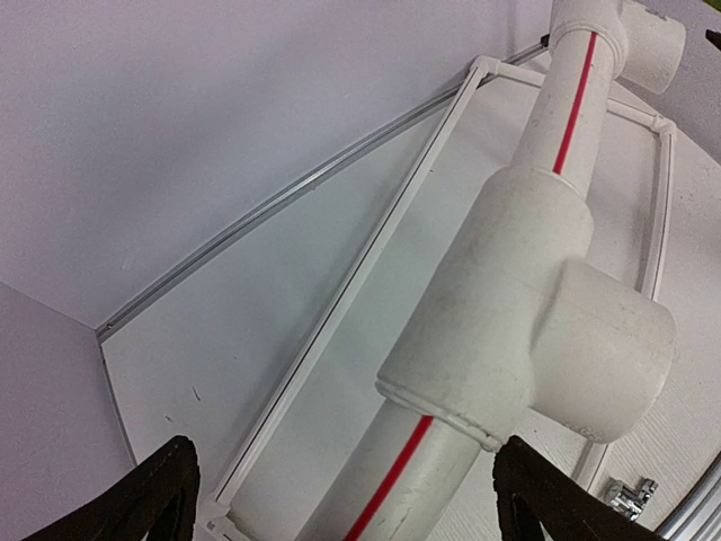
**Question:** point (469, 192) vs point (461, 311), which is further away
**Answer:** point (469, 192)

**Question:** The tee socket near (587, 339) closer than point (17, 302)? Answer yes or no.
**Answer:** yes

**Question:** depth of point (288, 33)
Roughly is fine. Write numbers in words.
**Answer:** forty-four centimetres

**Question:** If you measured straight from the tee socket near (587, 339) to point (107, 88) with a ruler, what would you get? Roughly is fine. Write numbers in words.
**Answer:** fifty centimetres

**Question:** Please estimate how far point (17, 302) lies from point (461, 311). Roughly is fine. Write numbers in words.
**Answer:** sixty-six centimetres

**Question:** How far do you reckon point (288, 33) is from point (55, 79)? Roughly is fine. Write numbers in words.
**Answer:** thirty centimetres

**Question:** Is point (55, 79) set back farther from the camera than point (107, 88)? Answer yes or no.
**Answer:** no

